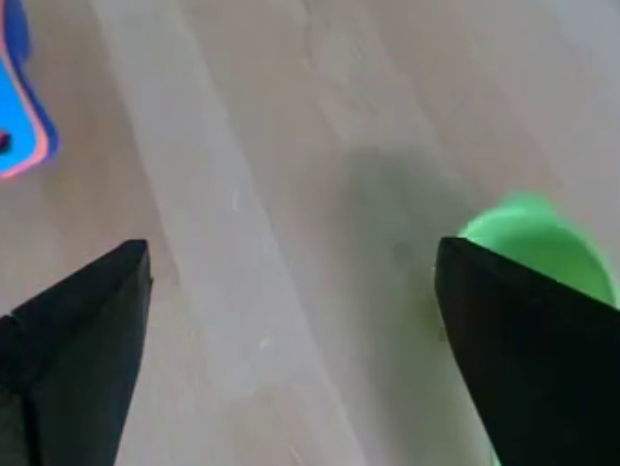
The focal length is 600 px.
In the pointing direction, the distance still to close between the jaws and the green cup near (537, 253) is 4.7 inches.
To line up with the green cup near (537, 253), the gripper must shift right.
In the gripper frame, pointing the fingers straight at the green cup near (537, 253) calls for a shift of 4.5 inches to the right and 2.6 inches down.
